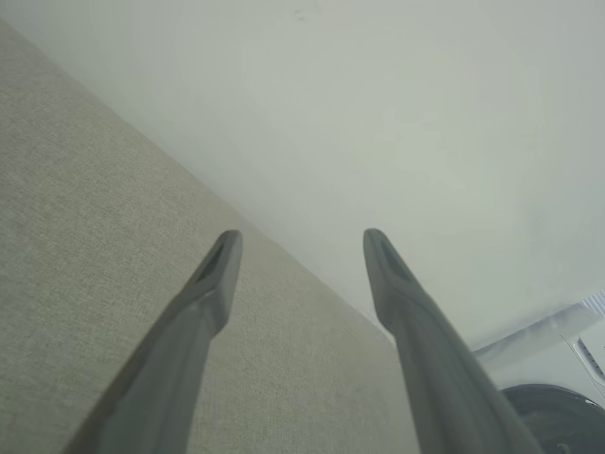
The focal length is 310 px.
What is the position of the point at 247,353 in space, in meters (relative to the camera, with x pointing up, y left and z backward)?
(-0.120, 0.052, -0.298)

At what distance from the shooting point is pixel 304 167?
2.115ft

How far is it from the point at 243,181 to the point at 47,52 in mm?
379

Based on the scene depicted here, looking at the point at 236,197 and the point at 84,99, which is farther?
the point at 236,197

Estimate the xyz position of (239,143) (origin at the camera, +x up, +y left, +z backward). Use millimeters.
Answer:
(163, 123, -598)

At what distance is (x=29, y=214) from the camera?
0.208 metres

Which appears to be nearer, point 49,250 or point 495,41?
point 49,250

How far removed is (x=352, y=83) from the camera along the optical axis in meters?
0.558

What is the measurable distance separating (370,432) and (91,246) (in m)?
0.385

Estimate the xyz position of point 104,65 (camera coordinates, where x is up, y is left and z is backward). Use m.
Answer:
(0.267, 0.326, -0.498)

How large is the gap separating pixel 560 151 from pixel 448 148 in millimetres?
305

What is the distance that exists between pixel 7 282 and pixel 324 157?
53.8cm

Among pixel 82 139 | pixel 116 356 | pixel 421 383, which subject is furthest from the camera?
pixel 82 139

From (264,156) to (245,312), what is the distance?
1.216ft

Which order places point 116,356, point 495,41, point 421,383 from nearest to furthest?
point 421,383, point 116,356, point 495,41

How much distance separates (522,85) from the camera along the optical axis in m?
0.597

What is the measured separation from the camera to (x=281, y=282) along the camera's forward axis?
0.438m

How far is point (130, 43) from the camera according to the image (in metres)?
0.484

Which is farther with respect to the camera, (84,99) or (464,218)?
(464,218)

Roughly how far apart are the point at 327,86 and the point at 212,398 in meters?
0.515

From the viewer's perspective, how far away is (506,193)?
75.3cm

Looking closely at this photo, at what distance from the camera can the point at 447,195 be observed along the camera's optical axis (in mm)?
734

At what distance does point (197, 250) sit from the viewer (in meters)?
0.330
